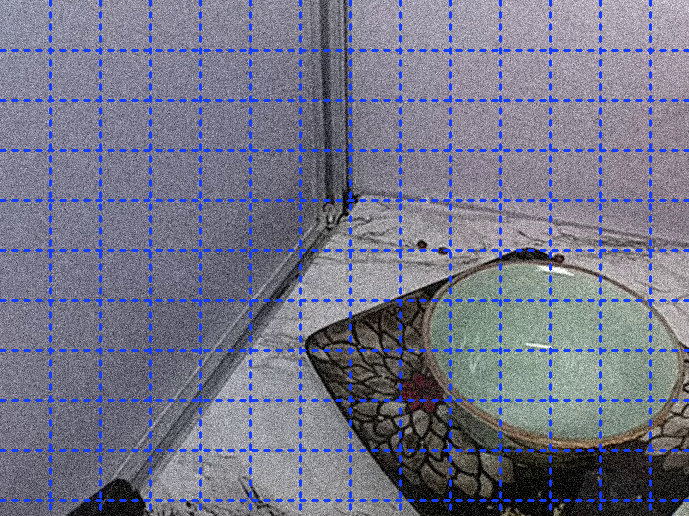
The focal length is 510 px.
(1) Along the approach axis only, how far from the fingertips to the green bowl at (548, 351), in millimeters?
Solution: approx. 138 mm
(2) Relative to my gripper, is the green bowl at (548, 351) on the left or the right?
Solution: right
